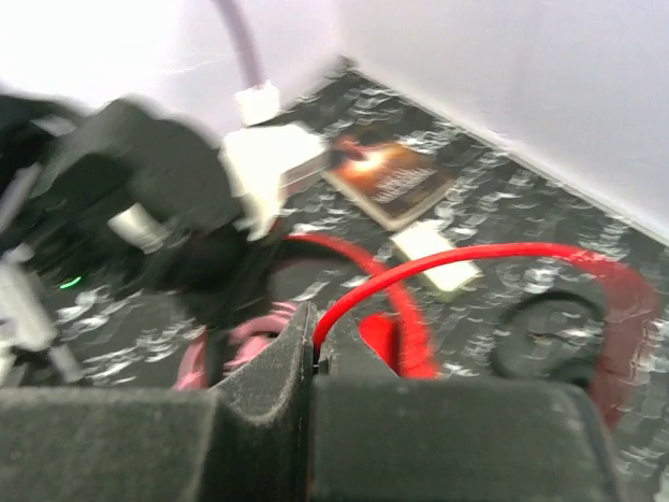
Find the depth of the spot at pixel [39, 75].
I'd say 642 mm.
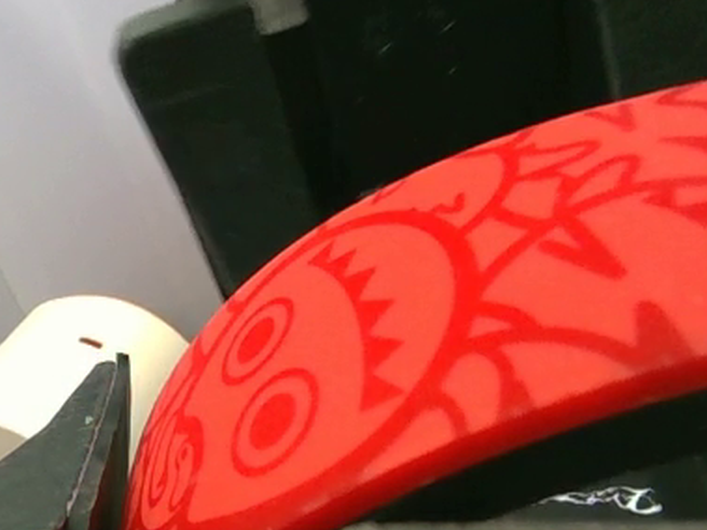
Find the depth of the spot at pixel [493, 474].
I'd say 58 mm.
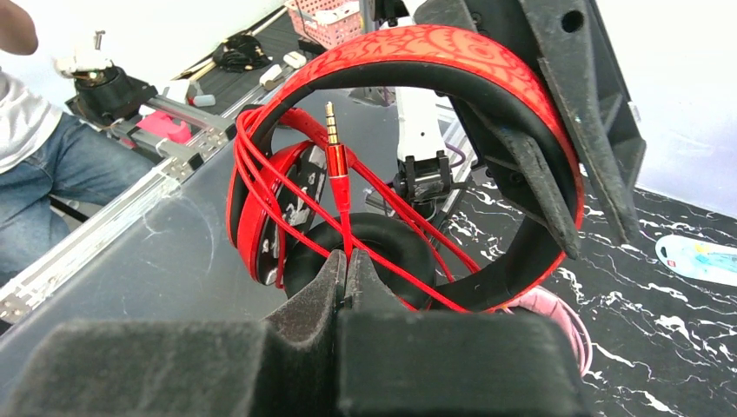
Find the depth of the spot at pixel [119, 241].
I'd say 689 mm.
